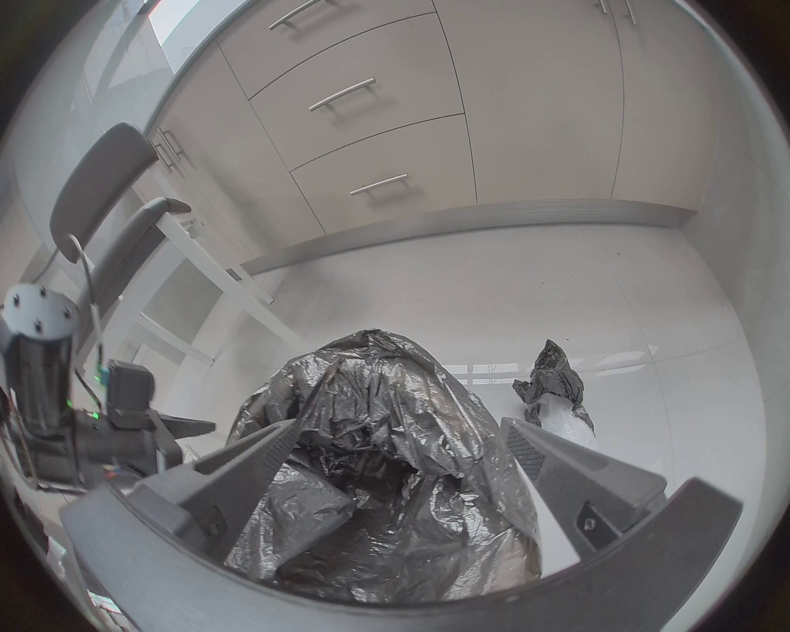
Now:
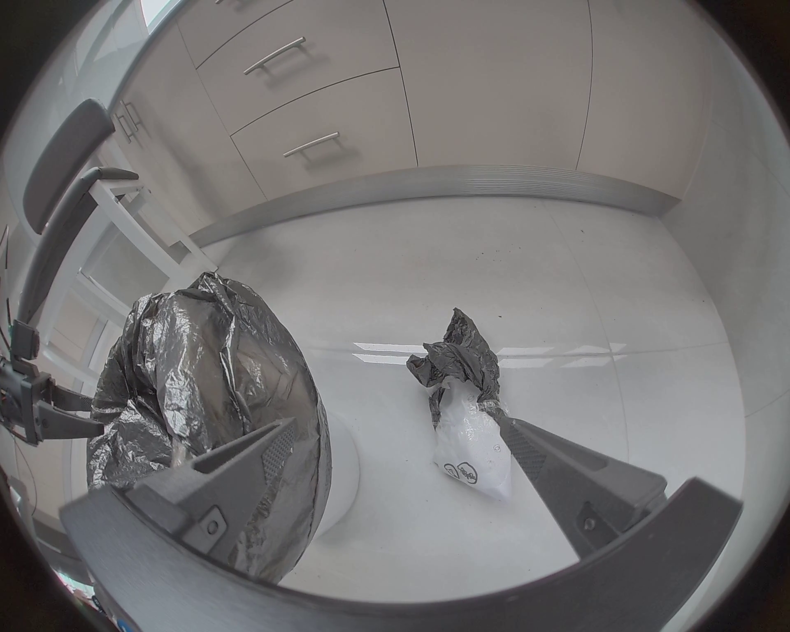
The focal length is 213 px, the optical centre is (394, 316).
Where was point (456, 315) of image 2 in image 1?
[548, 345]
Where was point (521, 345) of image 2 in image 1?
[587, 362]
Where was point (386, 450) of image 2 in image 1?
hidden
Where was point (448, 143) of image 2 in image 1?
[505, 183]
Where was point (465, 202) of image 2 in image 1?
[515, 233]
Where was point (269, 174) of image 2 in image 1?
[331, 210]
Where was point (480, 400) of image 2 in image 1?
[574, 409]
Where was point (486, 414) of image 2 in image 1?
[579, 419]
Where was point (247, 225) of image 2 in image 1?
[299, 256]
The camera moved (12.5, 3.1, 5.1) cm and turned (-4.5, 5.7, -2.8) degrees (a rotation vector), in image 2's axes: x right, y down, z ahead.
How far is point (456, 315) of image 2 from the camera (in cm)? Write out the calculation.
In image 1: (548, 345)
Lens distortion: too large to triangulate
Depth by eye ≈ 24.2 cm
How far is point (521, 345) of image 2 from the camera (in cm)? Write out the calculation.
In image 1: (587, 362)
Lens distortion: too large to triangulate
Depth by eye ≈ 29.0 cm
